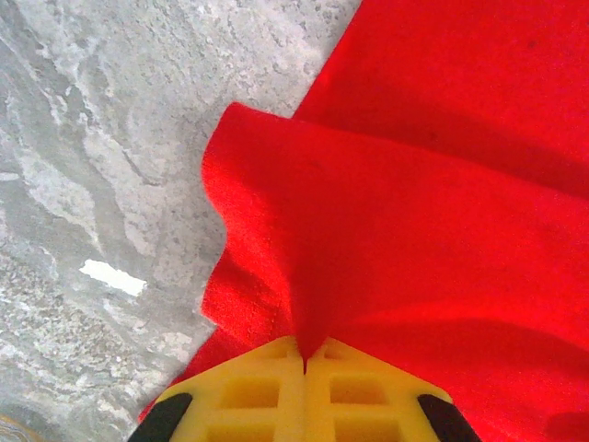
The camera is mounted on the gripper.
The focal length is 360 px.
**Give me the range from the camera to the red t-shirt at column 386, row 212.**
~4.6 inches

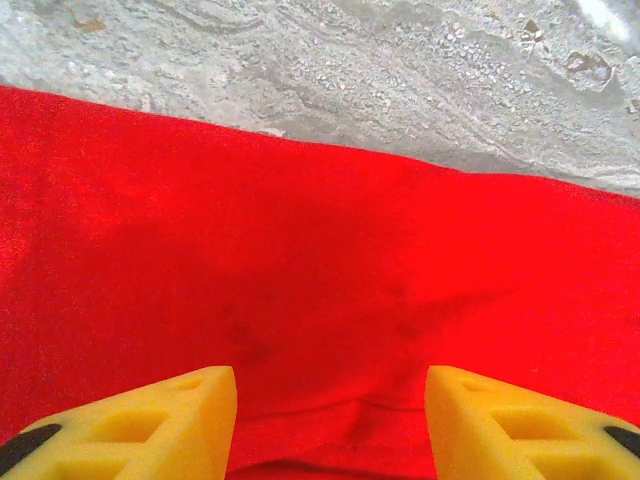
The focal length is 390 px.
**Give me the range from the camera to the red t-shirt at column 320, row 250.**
~5.1 inches

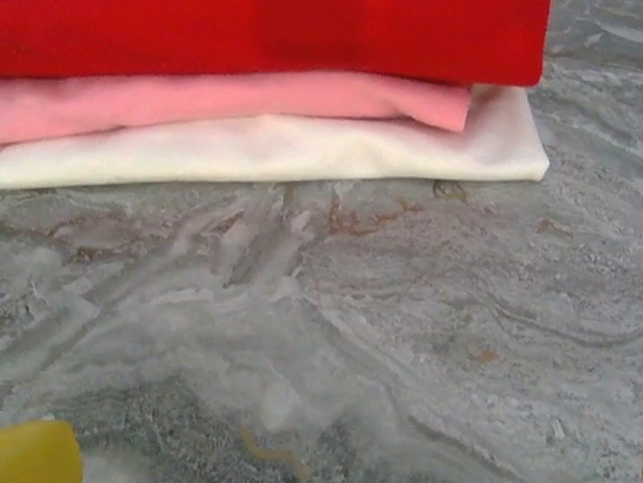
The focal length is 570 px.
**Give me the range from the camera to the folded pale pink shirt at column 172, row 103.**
~8.9 inches

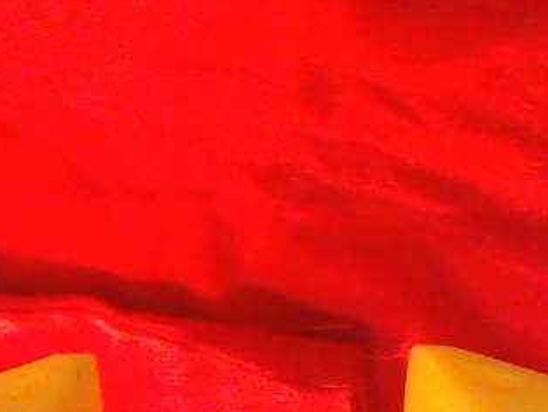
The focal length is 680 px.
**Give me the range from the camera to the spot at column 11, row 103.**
~5.2 inches

